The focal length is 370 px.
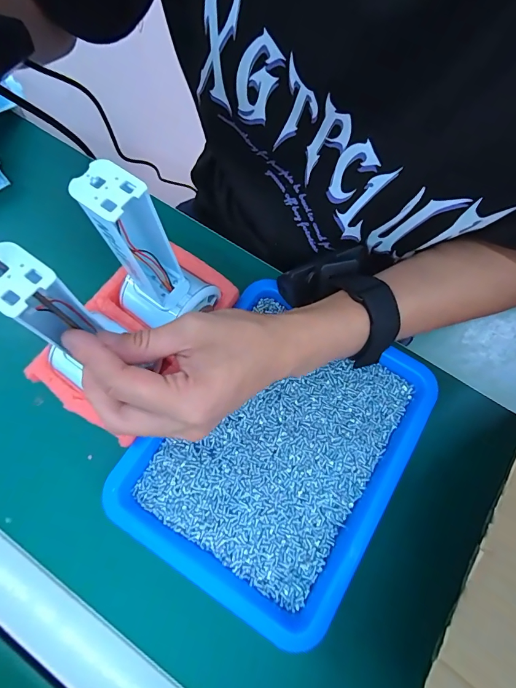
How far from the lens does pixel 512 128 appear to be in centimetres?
17.7

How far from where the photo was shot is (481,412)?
319mm

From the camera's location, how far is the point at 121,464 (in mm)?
260

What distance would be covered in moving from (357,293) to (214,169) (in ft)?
0.903

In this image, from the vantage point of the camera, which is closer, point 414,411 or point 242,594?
point 242,594

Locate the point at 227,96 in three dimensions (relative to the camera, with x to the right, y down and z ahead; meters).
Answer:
(-0.024, -0.192, 0.287)

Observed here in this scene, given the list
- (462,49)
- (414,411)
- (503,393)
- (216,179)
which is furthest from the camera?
(503,393)

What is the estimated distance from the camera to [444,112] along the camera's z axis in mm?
188

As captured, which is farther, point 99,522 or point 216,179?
point 216,179

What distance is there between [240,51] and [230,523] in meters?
0.327

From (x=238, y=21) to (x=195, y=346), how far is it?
8.13 inches

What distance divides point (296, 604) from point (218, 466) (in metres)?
0.105

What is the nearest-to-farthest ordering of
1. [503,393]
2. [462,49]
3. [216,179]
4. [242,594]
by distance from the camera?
[462,49] → [242,594] → [216,179] → [503,393]

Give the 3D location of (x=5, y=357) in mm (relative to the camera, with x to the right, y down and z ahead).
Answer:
(-214, 12, 314)

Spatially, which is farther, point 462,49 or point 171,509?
point 171,509

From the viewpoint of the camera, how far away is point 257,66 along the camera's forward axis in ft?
0.827

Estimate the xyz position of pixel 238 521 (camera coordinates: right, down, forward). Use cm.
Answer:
(-1.4, 12.9, 26.9)

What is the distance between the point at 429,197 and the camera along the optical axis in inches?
9.12

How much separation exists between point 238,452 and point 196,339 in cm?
12.2

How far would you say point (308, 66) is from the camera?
226 mm

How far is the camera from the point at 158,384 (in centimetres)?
18.0

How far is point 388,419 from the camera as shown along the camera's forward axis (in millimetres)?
290

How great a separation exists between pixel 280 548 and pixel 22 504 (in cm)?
19.6
